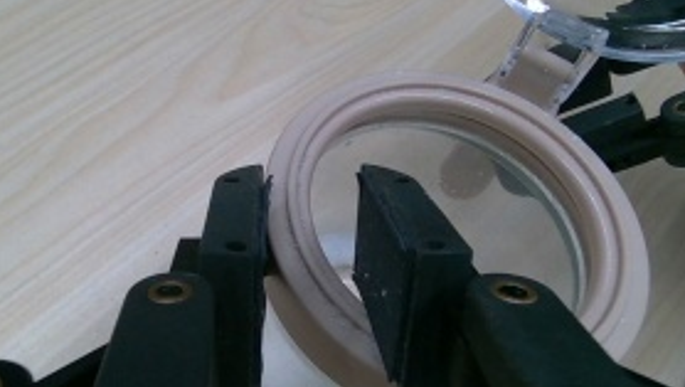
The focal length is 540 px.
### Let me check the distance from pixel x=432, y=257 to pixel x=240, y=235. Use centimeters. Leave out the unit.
2.9

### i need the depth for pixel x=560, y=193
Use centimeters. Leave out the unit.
12.1

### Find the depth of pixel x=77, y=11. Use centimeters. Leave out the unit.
25.5

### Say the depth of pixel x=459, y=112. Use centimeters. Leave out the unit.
13.6

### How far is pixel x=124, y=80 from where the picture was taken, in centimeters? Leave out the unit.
23.6

